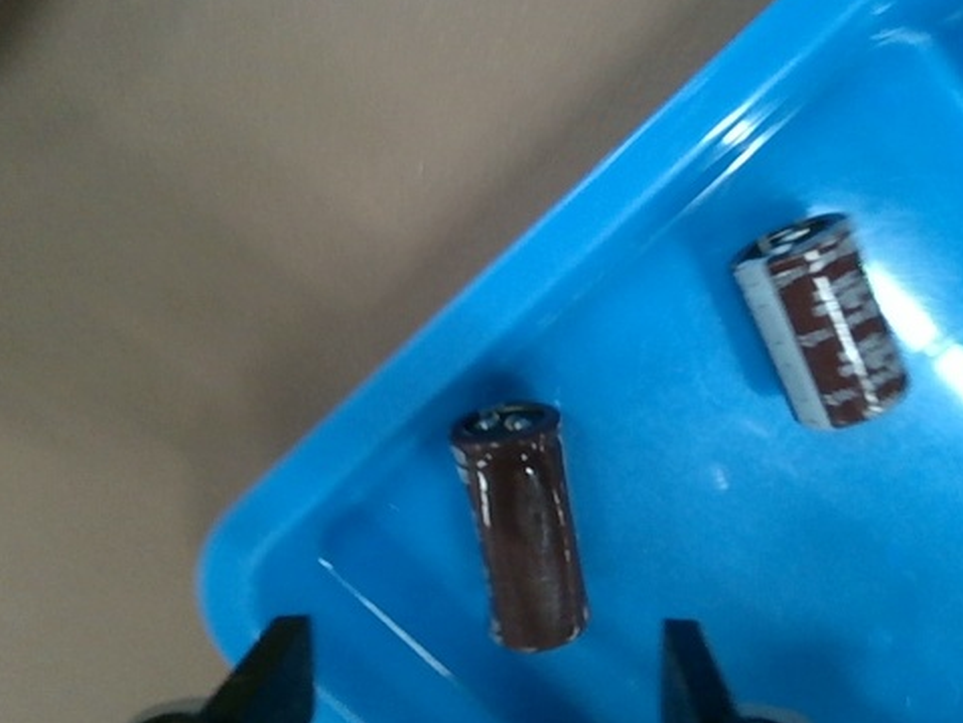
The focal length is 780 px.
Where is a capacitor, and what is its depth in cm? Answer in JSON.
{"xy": [520, 526], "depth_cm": 19.9}
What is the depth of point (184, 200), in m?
0.205
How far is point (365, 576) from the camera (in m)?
0.235
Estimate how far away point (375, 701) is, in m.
0.227
